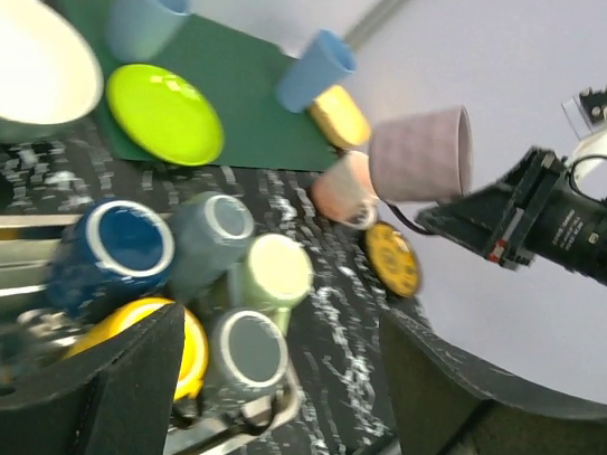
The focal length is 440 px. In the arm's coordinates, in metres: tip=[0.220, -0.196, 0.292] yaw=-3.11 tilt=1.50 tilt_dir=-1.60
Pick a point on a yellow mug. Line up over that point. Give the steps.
Yellow mug: at (195, 358)
Where the gripper would land: (41, 448)
Gap right in the image ≈ 0.071 m
Gap up in the image ≈ 0.066 m
Image right, in the arm's axes = (cos(yaw), sin(yaw)) = (cos(-3.11), sin(-3.11)) = (-1.000, -0.032)
Image up, in the arm's axes = (-sin(yaw), cos(yaw)) = (0.032, -1.000)
Move = gap right × image right + gap up × image up = 0.071 × (-1.000, -0.032) + 0.066 × (0.032, -1.000) = (-0.069, -0.068) m
New position = tip + move = (0.220, -0.196) + (-0.069, -0.068) = (0.151, -0.264) m
Length of the move = √((-0.069)² + (-0.068)²) = 0.097 m
Lined up before the move (within 0.02 m)? 0.097 ≥ 0.02, so no
